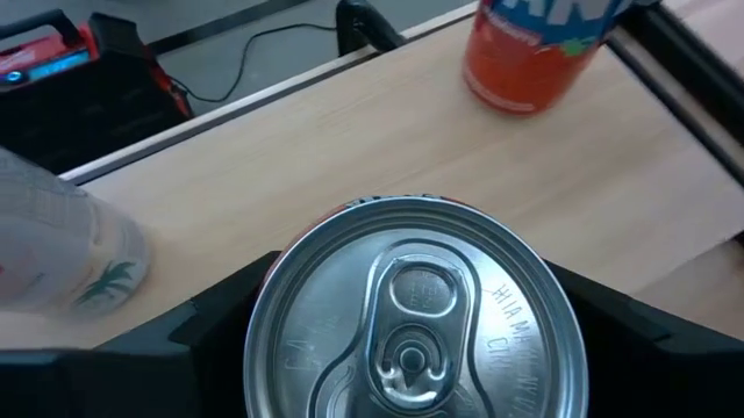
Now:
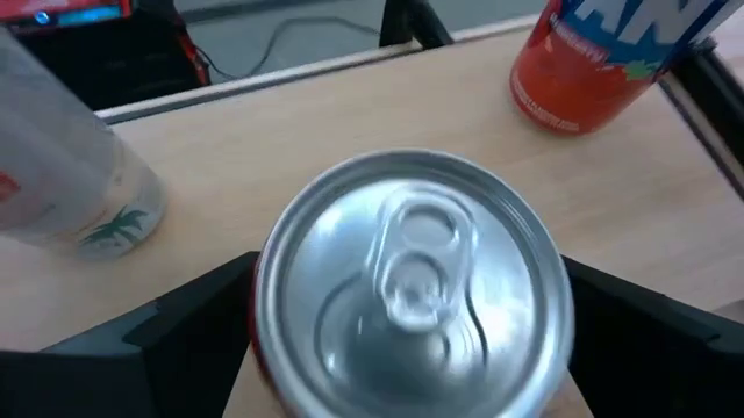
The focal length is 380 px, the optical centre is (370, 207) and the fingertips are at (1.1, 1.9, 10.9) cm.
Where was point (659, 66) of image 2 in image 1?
[594, 39]
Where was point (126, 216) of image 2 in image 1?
[113, 270]
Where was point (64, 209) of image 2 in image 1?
[54, 275]
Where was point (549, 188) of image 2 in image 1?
[515, 170]
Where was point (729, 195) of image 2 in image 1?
[690, 145]
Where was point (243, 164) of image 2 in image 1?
[222, 198]
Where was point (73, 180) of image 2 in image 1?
[54, 249]
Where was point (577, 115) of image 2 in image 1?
[528, 96]
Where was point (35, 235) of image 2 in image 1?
[31, 304]
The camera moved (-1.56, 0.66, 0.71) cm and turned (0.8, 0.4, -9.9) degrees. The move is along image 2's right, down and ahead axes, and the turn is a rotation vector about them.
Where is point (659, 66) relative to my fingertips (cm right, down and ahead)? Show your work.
In image 1: (594, 39)
Lens distortion: small
With the camera's turn undone = (594, 39) rotated by (-0.8, -0.4, 9.9) degrees = (614, 86)
Disparity in x = 614 - 659 = -45 px
Pixels from centre = 614 - 370 = 244 px
Depth = (focal length · move right - pixels from centre · move ahead) / disparity = (380 · (-1.56) - 244 · 0.71) / (-45) = (-592.8 - 173.24) / (-45) = -766.04 / (-45) = 17.0 cm
Right of the camera ≈ 13.2 cm
Down from the camera ≈ -6.4 cm
Offset = (right, down, depth) - fingertips = (13.2, -6.4, 17.0) - (1.1, 1.9, 10.9) = (12.1, -8.3, 6.1) cm
Would closing now pinch that exact spot? no
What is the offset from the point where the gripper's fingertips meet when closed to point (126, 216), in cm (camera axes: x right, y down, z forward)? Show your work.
In image 1: (113, 270)
Lens distortion: small
With the camera's turn undone = (113, 270) rotated by (-0.8, -0.4, 9.9) degrees = (101, 230)
Disparity in x = 101 - 126 = -25 px
Pixels from centre = 101 - 370 = -269 px
Depth = (focal length · move right - pixels from centre · move ahead) / disparity = (380 · (-1.56) - (-269) · 0.71) / (-25) = (-592.8 - (-190.99)) / (-25) = -401.81 / (-25) = 16.1 cm
Right of the camera ≈ -10.5 cm
Down from the camera ≈ 0.4 cm
Offset = (right, down, depth) - fingertips = (-10.5, 0.4, 16.1) - (1.1, 1.9, 10.9) = (-11.6, -1.5, 5.2) cm
Would closing now pinch that exact spot? no
